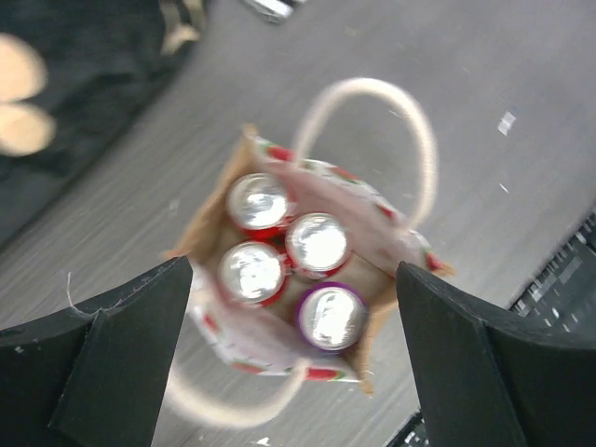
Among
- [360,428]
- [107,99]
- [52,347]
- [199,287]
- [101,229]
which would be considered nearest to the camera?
[52,347]

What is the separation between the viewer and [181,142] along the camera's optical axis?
0.474 m

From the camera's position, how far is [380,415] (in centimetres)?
40.9

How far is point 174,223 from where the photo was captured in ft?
1.483

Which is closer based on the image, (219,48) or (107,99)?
(107,99)

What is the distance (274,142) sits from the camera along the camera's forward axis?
0.475 meters

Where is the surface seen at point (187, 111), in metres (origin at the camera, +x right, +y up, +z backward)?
(-0.147, 0.151, -0.482)

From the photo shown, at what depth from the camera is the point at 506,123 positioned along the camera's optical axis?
482mm

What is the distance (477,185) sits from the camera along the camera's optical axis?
46.5 centimetres

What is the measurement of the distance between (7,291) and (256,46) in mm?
445

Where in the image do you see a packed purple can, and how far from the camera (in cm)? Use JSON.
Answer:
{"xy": [331, 317], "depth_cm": 31.9}

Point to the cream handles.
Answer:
[419, 140]

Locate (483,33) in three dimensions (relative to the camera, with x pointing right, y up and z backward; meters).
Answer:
(0.263, 0.272, -0.509)

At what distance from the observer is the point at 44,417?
6.7 cm

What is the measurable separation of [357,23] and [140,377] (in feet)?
1.769

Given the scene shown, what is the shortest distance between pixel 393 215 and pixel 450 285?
7.73 inches

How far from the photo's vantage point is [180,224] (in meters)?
0.452

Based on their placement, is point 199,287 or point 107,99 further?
point 107,99

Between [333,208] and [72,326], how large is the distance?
28.9cm
